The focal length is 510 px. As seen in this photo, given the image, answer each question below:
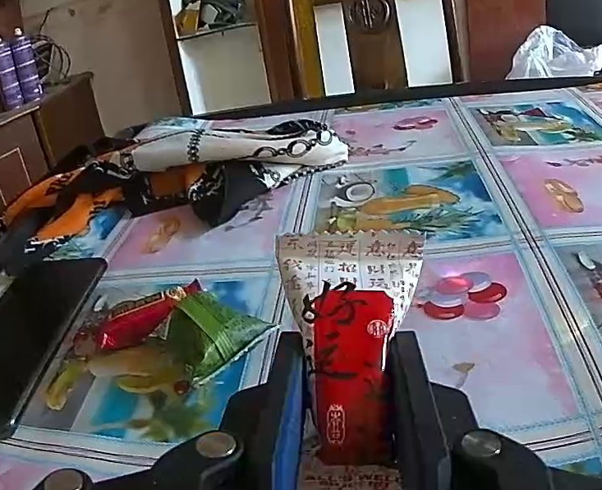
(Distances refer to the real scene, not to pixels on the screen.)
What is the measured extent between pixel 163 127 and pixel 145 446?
0.45m

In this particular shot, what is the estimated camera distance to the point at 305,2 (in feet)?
4.43

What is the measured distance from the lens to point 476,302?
25.0 cm

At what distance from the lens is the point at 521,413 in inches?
7.28

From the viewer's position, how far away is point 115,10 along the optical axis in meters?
1.46

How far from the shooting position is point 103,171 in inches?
16.48

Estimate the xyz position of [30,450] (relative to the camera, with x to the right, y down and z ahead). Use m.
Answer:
(-0.134, 0.101, 0.209)

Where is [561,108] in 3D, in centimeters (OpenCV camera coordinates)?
(27.7, -14.4, 47.6)

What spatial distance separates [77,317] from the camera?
0.984 feet

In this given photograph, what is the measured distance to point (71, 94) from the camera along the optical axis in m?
1.44

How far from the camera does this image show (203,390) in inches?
9.14

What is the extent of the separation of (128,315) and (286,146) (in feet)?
0.65

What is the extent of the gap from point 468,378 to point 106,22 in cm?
166.9

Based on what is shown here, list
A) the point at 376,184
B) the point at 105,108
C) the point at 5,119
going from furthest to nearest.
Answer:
the point at 105,108 → the point at 5,119 → the point at 376,184

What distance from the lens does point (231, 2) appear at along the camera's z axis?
1336 millimetres

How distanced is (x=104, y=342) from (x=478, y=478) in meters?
0.23

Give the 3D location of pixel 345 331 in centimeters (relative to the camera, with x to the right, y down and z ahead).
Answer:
(1.0, 2.0, 11.2)

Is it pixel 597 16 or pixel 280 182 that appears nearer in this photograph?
pixel 280 182

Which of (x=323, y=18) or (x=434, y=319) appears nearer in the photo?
(x=434, y=319)

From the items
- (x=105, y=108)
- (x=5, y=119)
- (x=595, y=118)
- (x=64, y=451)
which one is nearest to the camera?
(x=64, y=451)

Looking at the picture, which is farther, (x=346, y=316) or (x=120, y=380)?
(x=120, y=380)

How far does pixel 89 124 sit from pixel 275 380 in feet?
5.51

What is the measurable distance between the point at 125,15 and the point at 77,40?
0.20m
